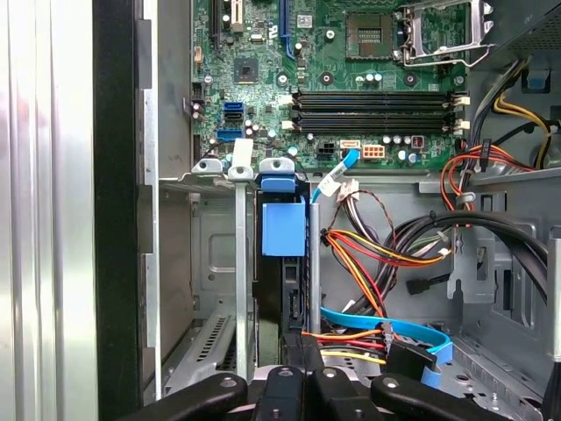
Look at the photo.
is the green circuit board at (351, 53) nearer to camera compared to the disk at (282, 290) No.
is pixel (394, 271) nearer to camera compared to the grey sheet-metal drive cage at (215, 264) Yes.
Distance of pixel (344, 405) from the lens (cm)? 9.2 cm.
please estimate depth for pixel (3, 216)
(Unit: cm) 15.4 cm.
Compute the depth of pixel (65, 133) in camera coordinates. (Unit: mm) 154 mm.
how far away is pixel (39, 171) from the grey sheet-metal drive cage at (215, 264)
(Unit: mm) 190 mm.
